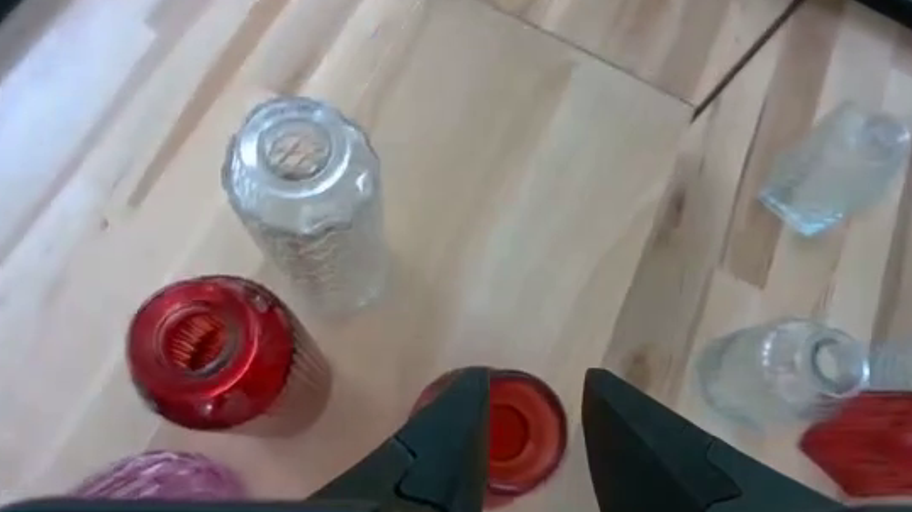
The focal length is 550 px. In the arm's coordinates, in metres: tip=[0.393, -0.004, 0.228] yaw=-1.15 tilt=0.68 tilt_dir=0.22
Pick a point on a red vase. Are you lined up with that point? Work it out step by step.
Red vase: pixel (894, 446)
Spot straight below the gripper: (452, 450)
Error right in the picture ≈ 0.251 m
Error up in the picture ≈ 0.000 m
Picture right, in the arm's axes = (cos(yaw), sin(yaw)) = (cos(-1.15), sin(-1.15)) = (0.408, -0.913)
Picture up, in the arm's axes = (-sin(yaw), cos(yaw)) = (0.913, 0.408)
Move = error right · picture right + error up · picture up = 0.251 · (0.408, -0.913) + 0.000 · (0.913, 0.408) = (0.102, -0.229) m
New position = tip + move = (0.393, -0.004) + (0.102, -0.229) = (0.495, -0.233) m
Length of the move = √(0.102² + (-0.229)²) = 0.251 m
Lined up (within 0.02 m)? 0.251 ≥ 0.02, so no
